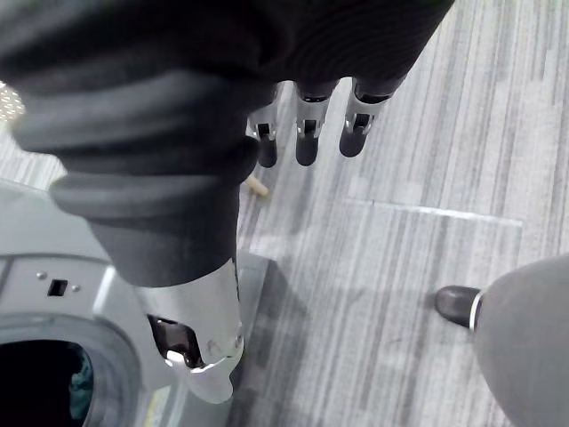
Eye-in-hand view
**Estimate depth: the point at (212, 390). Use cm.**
Approximately 7.8 centimeters.

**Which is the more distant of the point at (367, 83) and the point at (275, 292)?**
Probably the point at (275, 292).

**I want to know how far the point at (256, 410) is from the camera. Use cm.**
Somewhere near 60.7 centimeters.

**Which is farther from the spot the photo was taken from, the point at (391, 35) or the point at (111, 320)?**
The point at (111, 320) is the farther one.

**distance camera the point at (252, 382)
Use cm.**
That's 62.7 centimeters.

